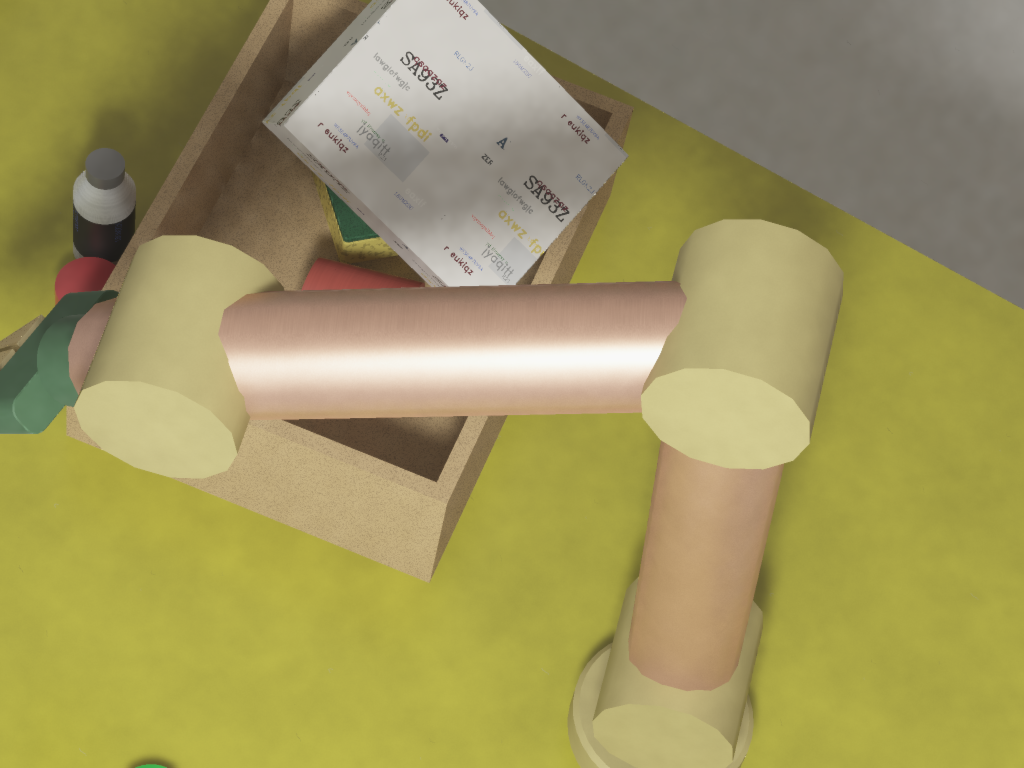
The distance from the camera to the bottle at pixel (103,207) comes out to 2.27 m.
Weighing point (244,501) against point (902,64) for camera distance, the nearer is point (244,501).
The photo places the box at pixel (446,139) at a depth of 2.21 m.
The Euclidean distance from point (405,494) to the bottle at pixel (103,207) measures 0.34 m.
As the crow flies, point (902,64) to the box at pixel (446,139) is 1.38 m.
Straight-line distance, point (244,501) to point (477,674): 0.22 m.
